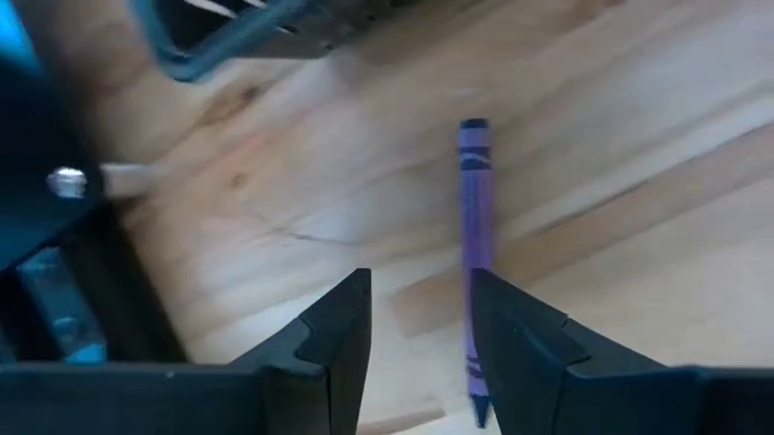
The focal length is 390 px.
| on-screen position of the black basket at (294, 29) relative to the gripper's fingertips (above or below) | Above. |
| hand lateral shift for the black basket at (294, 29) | 32 mm left. |
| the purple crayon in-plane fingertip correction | 14 mm right, 40 mm up. |
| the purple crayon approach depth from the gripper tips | 14 mm. |
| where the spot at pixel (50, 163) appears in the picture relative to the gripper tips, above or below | Above. |
